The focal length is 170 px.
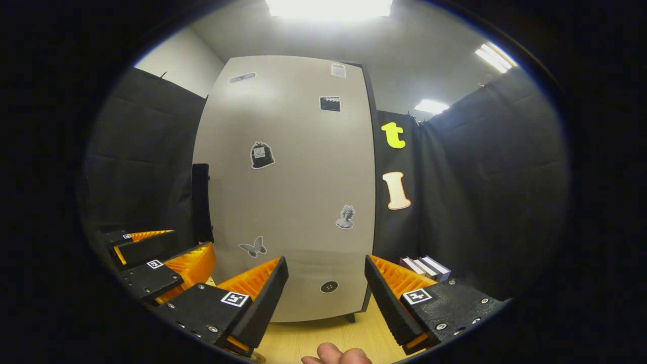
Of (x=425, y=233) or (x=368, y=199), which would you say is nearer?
(x=368, y=199)

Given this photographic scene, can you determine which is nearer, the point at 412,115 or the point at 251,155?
the point at 251,155

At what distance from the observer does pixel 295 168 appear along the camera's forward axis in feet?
0.808

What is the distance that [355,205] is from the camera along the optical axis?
27.0 cm

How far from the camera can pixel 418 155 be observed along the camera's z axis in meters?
1.072

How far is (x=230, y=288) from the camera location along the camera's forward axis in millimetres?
74

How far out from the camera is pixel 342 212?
0.264 metres

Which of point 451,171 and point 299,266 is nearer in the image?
point 299,266

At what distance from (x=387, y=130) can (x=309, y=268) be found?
1285 mm

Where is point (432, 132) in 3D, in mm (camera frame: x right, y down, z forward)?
(839, -466, 988)

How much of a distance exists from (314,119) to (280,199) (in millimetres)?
162

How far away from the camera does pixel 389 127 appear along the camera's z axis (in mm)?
1199

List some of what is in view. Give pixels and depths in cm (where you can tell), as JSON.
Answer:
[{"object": "clapperboard sticker", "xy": [330, 103], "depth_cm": 26.7}, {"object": "light wooden tabletop", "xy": [313, 338]}, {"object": "small round dark sticker", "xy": [329, 286], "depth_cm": 25.7}, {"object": "bust sticker", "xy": [345, 217], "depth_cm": 26.5}, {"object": "butterfly sticker", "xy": [254, 248]}]

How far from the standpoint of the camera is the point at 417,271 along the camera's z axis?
38.0 centimetres

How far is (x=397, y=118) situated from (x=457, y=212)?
1020 millimetres

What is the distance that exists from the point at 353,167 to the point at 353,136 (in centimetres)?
6.4

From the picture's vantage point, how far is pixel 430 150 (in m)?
0.978

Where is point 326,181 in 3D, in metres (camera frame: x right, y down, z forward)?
(0.004, -0.007, 0.259)
